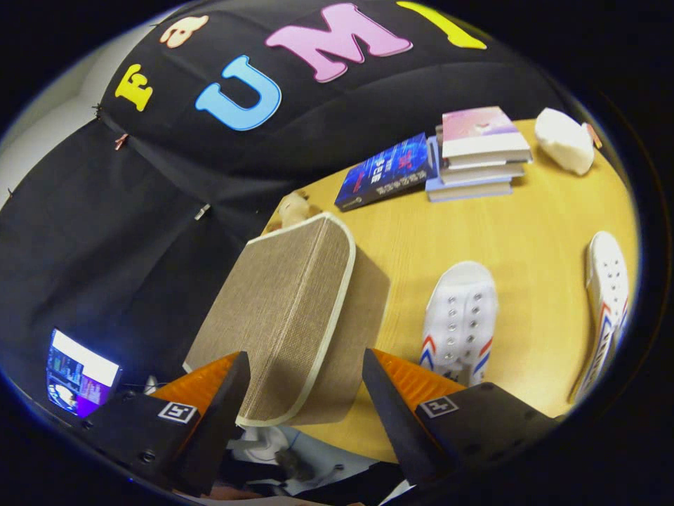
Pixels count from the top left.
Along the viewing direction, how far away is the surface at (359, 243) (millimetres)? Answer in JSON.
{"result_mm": 475}
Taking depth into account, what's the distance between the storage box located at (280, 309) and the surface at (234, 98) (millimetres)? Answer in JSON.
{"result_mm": 862}
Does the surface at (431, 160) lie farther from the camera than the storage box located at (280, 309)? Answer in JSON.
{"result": true}
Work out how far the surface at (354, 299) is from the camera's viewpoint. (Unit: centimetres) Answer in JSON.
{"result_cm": 26.5}
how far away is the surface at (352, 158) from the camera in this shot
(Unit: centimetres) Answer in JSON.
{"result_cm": 78.4}
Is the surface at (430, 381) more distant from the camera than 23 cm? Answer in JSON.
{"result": false}
